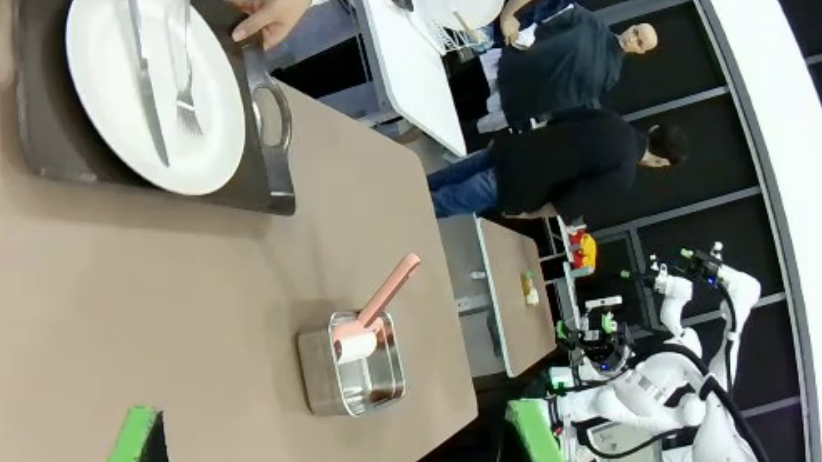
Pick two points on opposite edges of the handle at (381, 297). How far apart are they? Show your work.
Real span ≈ 10.7 cm
Edges: (362, 323), (415, 254)
Span in the image = √((415 - 362)² + (323 - 254)²) = 87 px
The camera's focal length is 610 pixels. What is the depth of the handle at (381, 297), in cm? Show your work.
Depth = focal length · real span / span in the image = 610 · 10.7 / 87 = 75.0 cm
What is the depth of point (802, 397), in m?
3.253
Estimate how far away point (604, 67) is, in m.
2.741
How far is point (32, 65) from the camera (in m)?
0.458
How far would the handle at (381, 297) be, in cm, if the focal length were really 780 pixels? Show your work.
Depth = focal length · real span / span in the image = 780 · 10.7 / 87 = 95.9 cm
